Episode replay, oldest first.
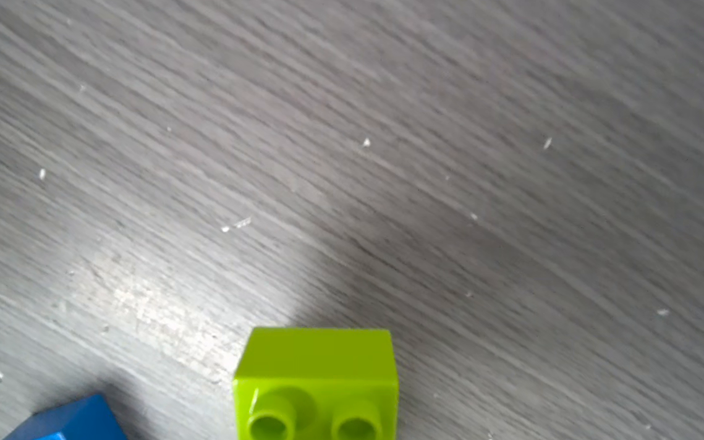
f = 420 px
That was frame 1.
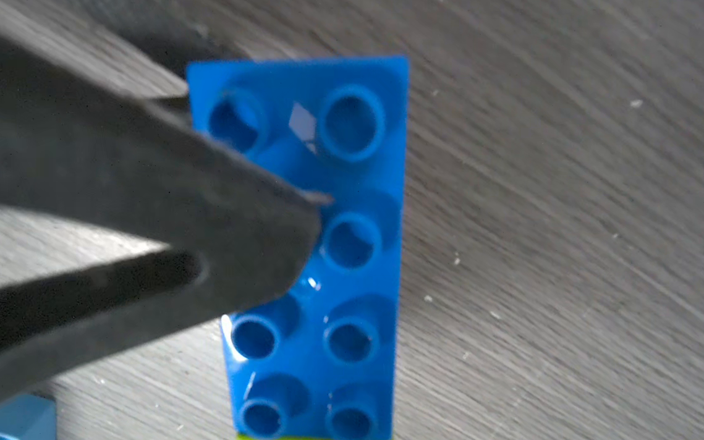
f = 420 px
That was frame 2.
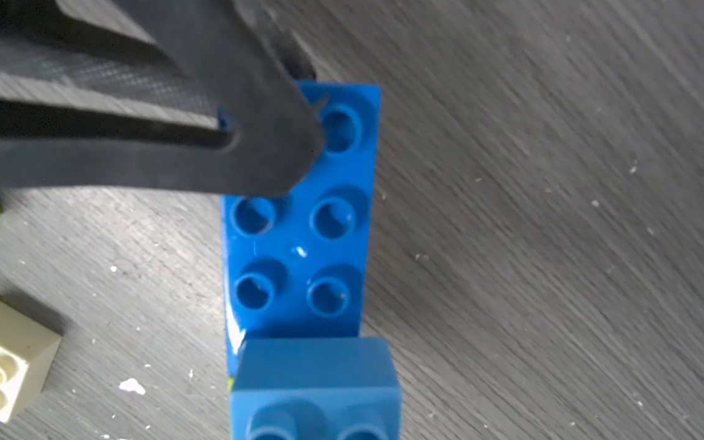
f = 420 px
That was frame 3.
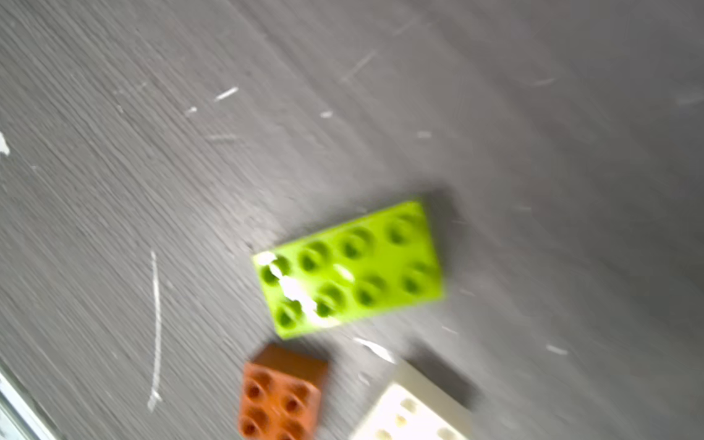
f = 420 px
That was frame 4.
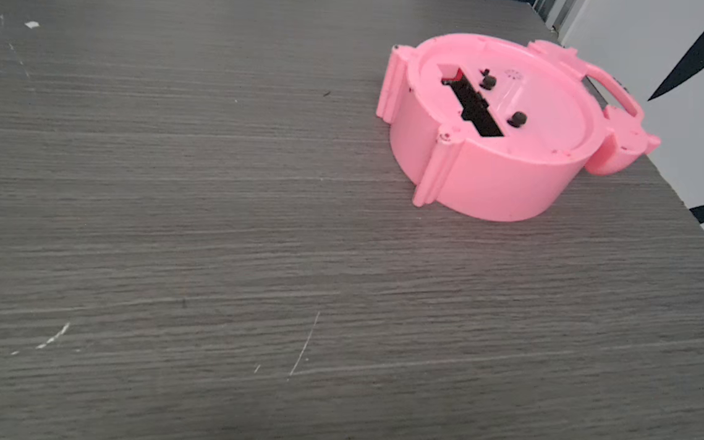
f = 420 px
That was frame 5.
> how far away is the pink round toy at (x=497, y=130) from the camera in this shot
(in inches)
8.3 in
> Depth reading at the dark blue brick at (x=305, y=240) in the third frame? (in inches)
3.2 in
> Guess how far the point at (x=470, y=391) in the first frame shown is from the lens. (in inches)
4.8 in
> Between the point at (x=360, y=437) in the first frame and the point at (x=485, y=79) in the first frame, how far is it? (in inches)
3.2 in
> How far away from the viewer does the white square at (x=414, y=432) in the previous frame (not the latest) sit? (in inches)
5.6 in
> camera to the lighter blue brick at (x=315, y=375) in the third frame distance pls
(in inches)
2.9 in
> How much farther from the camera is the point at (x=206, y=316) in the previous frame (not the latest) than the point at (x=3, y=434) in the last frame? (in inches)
2.4 in
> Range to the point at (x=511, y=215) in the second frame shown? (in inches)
4.7 in
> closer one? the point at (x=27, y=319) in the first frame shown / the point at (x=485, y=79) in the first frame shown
the point at (x=485, y=79) in the first frame shown
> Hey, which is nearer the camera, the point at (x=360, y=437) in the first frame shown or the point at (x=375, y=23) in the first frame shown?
the point at (x=360, y=437) in the first frame shown
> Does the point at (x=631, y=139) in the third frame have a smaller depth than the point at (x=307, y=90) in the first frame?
no
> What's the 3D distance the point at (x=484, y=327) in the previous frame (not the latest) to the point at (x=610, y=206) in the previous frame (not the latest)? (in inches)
2.2 in
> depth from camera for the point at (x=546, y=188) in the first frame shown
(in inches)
4.3 in
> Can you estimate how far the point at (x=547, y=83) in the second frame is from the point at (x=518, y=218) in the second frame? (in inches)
1.3 in
